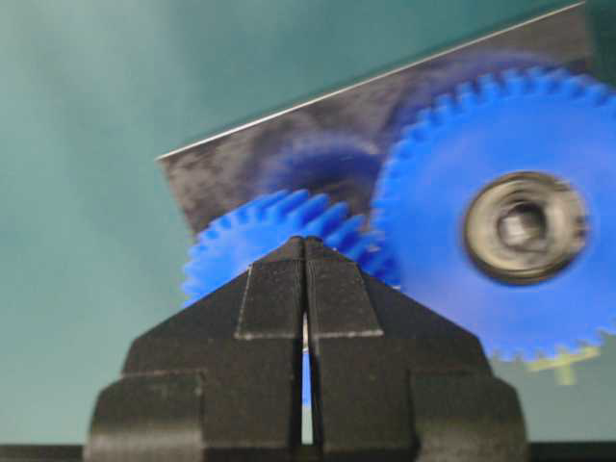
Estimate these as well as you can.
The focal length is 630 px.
<question>More than 500 millimetres between the camera and pixel (40, 260)?
A) No
B) Yes</question>
<answer>A)</answer>
<question>Distance from pixel (595, 176) to pixel (117, 65)?
A) 296 millimetres
B) 541 millimetres
C) 161 millimetres
D) 88 millimetres</question>
<answer>C)</answer>
<question>Camera distance of pixel (464, 14)?
A) 96 millimetres
B) 200 millimetres
C) 46 millimetres</question>
<answer>B)</answer>
<question>Which is farther out, pixel (24, 245) or pixel (595, 176)?
A) pixel (24, 245)
B) pixel (595, 176)</question>
<answer>A)</answer>
<question>What distance is pixel (476, 170) from the camera at?
A) 159 millimetres
B) 95 millimetres</question>
<answer>A)</answer>
<question>Compute the depth of pixel (23, 68) in camera coordinates.
A) 229 millimetres
B) 469 millimetres</question>
<answer>A)</answer>
<question>Can you tell how far pixel (117, 65) is from the camera?
A) 541 millimetres
B) 223 millimetres
C) 143 millimetres
D) 348 millimetres</question>
<answer>B)</answer>
